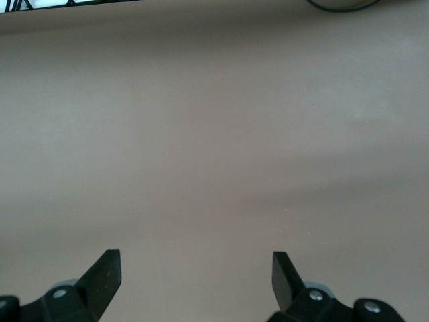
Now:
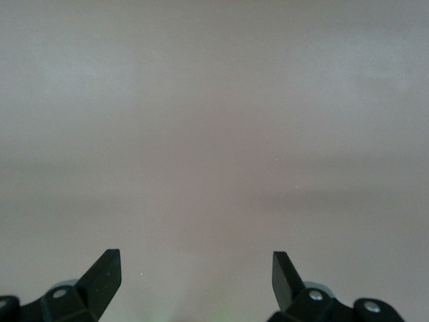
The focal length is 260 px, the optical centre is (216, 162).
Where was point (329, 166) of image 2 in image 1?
[339, 209]
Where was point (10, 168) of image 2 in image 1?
[24, 255]
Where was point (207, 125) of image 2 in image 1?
[216, 187]
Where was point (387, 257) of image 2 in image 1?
[413, 292]
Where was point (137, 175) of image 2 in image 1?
[152, 245]
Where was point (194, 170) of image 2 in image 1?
[208, 232]
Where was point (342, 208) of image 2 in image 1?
[359, 249]
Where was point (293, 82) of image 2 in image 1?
[292, 136]
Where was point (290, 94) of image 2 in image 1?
[292, 148]
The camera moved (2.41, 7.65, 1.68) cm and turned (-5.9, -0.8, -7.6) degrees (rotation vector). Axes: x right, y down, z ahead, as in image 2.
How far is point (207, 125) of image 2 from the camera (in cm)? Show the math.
In image 1: (216, 187)
Lens distortion: small
With the camera's turn undone = (216, 187) rotated by (5.9, 0.8, 7.6) degrees = (218, 160)
Parallax in y = 160 − 125 = 35 px
Pixels from centre = 160 − 162 = -2 px
Depth = (focal length × move down − pixels from centre × move ahead) / parallax = (260 × 7.65 − (-2) × 1.68) / 35 = (1989 − (-3.36)) / 35 = 1992.36 / 35 = 56.9 cm
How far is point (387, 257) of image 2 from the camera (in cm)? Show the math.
In image 1: (413, 292)
Lens distortion: small
With the camera's turn undone = (413, 292) rotated by (5.9, 0.8, 7.6) degrees = (392, 285)
Parallax in y = 285 − 257 = 28 px
Pixels from centre = 285 − 162 = 123 px
Depth = (focal length × move down − pixels from centre × move ahead) / parallax = (260 × 7.65 − 123 × 1.68) / 28 = (1989 − 206.64) / 28 = 1782.36 / 28 = 63.7 cm
